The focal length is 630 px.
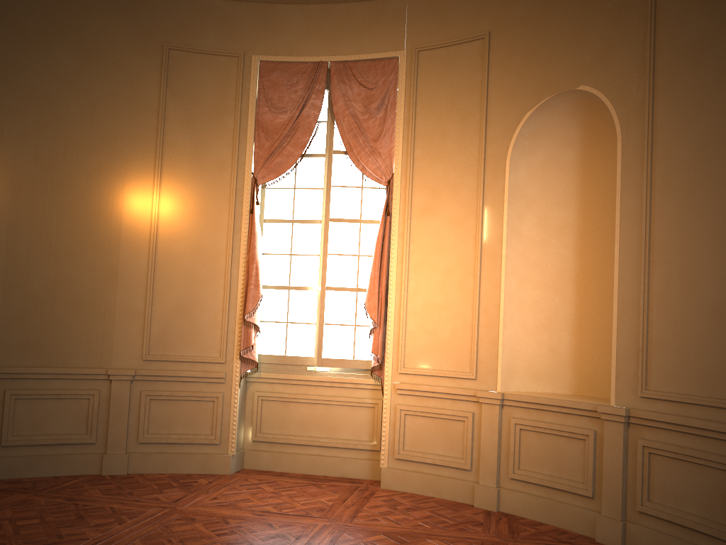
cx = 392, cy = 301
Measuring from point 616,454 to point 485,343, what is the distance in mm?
1314

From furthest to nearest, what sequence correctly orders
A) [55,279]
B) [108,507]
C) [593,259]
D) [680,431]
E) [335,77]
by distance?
[335,77] > [55,279] > [593,259] > [108,507] > [680,431]

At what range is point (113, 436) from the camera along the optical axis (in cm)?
532

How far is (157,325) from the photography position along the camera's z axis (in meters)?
5.50

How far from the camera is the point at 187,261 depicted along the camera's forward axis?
558 centimetres

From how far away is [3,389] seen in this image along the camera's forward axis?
502 cm

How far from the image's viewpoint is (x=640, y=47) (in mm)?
4179

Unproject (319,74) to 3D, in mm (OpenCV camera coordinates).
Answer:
(-658, -2058, 5694)

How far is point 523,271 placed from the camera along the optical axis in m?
5.00

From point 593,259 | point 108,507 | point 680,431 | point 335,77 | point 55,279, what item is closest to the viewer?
point 680,431

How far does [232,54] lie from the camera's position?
224 inches

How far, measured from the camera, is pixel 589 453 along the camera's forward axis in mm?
4249

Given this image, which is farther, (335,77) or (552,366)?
(335,77)

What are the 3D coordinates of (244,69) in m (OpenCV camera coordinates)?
(-1.34, -2.11, 5.72)

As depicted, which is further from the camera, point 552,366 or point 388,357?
point 388,357

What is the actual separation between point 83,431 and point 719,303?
16.1 ft

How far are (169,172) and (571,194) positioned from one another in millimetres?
3457

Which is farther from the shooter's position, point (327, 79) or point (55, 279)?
point (327, 79)

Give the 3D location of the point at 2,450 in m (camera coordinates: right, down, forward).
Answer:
(-3.10, 1.18, 5.01)

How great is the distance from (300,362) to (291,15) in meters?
3.17

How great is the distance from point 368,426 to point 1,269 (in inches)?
129

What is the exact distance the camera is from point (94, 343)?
5336mm

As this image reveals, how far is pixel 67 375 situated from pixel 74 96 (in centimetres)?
236
